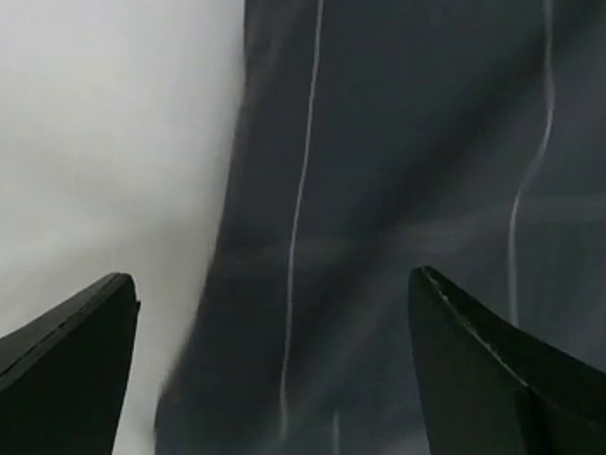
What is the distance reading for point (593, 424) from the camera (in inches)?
2.56

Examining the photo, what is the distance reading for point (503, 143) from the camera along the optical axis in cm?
24.8

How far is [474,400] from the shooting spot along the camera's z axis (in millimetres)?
95

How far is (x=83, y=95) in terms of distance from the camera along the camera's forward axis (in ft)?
0.826

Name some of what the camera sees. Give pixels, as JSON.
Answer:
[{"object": "pillow", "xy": [0, 38]}]

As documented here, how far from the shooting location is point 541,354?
0.307 feet

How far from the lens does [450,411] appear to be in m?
0.111

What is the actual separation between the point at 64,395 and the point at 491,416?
0.062m

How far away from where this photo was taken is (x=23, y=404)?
0.286 feet

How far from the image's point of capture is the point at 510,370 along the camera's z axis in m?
0.088

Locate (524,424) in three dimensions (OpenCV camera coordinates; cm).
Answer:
(2.4, 2.2, 7.5)

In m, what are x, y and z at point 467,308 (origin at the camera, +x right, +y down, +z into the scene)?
(0.028, 0.013, 0.114)
